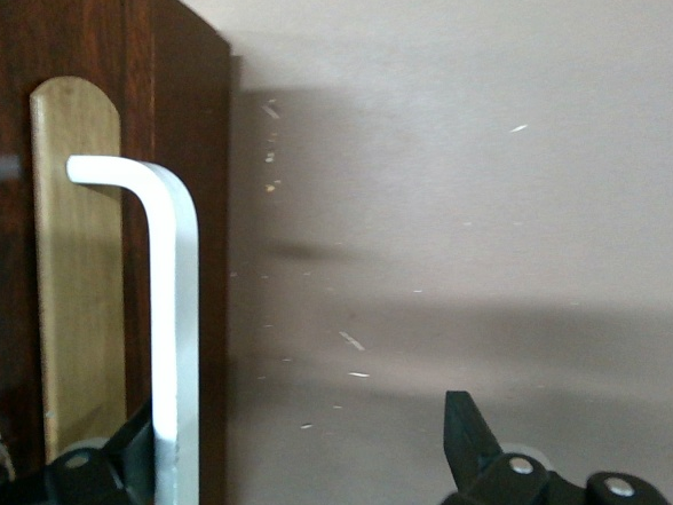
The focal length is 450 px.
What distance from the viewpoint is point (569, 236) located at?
0.230 metres

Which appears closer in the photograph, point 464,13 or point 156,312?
point 156,312

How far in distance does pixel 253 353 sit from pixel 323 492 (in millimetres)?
99

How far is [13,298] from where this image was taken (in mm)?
133

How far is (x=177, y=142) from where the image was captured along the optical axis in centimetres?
20.2

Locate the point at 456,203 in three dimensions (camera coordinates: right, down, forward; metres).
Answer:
(0.065, -0.027, 0.242)

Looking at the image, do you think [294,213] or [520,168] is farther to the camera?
[294,213]

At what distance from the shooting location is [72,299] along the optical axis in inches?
5.58

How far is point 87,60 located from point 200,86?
3.03 inches

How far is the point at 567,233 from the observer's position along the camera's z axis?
230 mm

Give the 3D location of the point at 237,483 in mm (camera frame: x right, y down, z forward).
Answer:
(-66, 154, 291)

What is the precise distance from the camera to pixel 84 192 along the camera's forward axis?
0.472 ft

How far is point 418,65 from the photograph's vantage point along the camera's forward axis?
24.0 centimetres

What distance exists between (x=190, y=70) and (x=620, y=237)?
22.8 centimetres

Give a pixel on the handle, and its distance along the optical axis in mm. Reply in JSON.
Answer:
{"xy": [176, 324], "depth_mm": 124}

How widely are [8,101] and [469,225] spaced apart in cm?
20.5

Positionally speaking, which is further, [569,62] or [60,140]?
[569,62]

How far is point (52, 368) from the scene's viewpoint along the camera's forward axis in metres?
0.136
